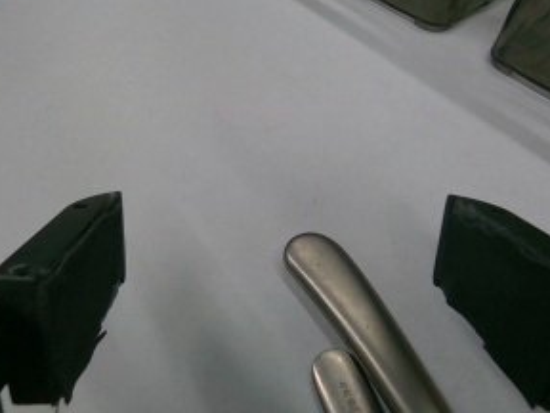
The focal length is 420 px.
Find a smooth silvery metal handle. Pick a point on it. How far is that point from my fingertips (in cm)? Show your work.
Where the fingertips would meet: pixel (271, 207), depth ≈ 11.2 cm
Smooth silvery metal handle: pixel (327, 274), depth ≈ 12.4 cm
Ahead = object depth − fingertip depth = 12.4 − 11.2 = 1.2 cm
Right of the fingertips ≈ 1.8 cm
Down from the fingertips ≈ 2.1 cm
Total distance = √(ahead² + right² + down²) = √(1.2² + 1.8² + 2.1²) = 3.0 cm
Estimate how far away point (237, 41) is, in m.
0.203
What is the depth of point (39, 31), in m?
0.221
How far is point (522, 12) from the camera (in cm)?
16.1
